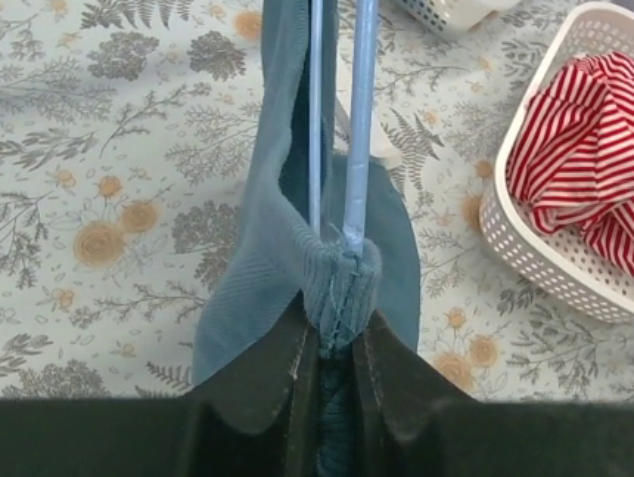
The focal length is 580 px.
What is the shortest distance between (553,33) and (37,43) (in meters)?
0.599

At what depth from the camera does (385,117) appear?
61.0cm

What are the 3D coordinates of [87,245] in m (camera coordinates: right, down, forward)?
(-0.192, 0.006, 0.491)

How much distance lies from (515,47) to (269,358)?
69.9 centimetres

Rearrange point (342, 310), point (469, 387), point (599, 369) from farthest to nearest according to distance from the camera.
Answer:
point (599, 369) → point (469, 387) → point (342, 310)

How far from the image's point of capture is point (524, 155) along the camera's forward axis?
54.7 centimetres

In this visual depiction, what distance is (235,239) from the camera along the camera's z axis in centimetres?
52.0

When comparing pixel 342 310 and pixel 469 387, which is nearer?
pixel 342 310

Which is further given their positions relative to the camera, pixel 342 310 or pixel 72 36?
pixel 72 36

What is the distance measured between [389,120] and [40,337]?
15.25 inches

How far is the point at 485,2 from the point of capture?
1.840 ft

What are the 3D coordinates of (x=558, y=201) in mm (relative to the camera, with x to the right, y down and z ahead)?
(229, -35, 538)

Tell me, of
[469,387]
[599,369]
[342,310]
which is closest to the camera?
[342,310]

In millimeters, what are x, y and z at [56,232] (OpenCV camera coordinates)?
(-217, -5, 490)

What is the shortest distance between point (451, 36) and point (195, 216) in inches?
14.35

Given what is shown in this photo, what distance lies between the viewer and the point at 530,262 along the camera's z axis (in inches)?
20.67

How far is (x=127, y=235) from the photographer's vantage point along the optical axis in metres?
0.502

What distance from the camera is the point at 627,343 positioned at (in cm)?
56.8

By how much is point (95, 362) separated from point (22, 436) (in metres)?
0.460

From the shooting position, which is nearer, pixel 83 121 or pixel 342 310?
pixel 342 310

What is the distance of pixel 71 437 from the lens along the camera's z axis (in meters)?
0.033

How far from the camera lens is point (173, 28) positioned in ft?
1.956

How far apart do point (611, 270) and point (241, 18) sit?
0.474 metres
